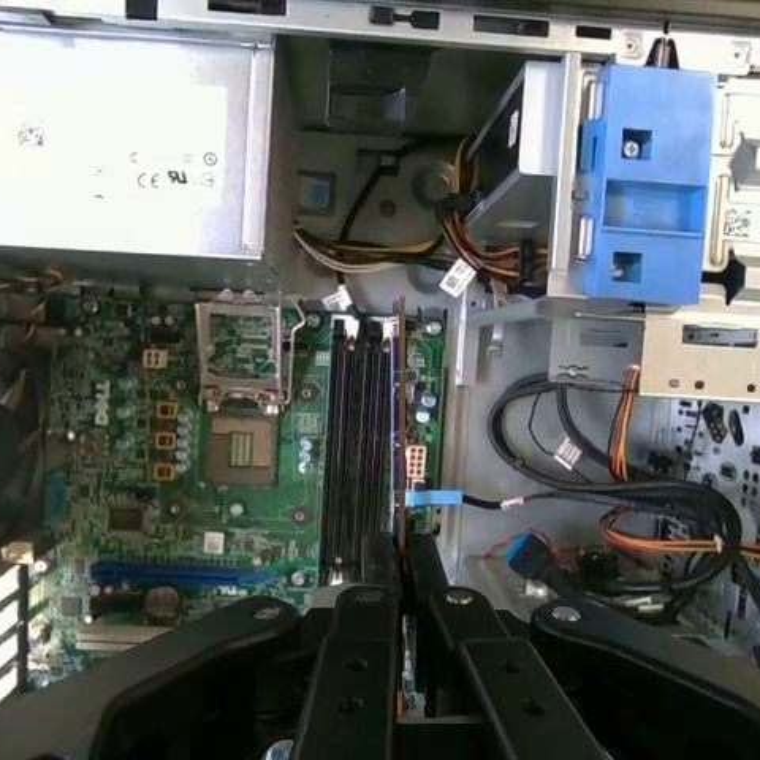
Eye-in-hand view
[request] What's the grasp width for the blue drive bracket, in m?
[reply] 0.04 m
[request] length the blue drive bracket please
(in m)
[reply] 0.08 m
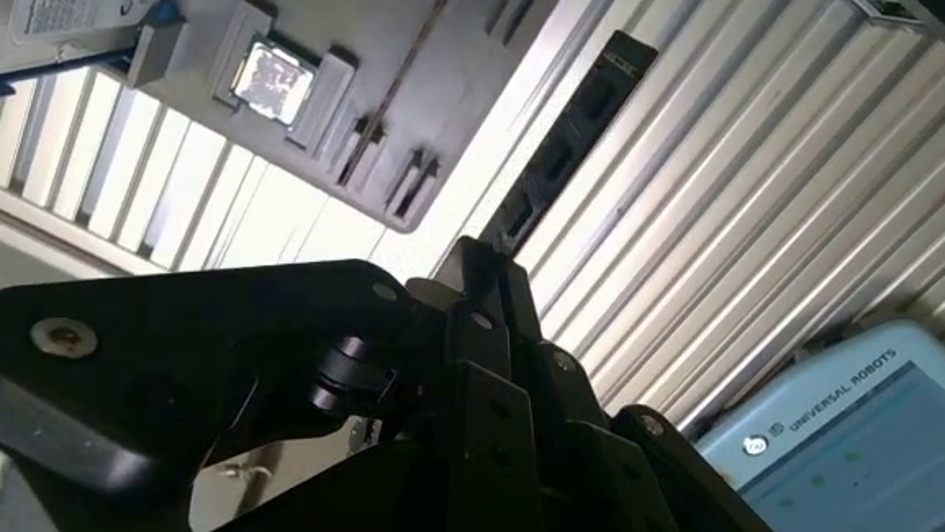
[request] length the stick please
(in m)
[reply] 0.05 m
